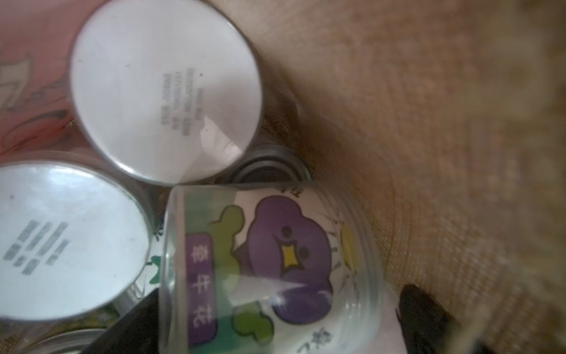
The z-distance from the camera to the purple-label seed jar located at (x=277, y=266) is 8.3 cm.
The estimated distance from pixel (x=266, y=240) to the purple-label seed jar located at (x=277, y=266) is 0.9 cm.
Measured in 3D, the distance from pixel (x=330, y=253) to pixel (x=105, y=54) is 11.7 cm.
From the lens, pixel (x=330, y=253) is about 9.2 cm away.
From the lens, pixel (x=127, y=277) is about 12.3 cm away.
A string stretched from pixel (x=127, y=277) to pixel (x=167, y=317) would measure 6.6 cm.
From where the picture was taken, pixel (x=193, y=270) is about 7.6 cm away.
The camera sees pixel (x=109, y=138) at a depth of 9.6 cm.
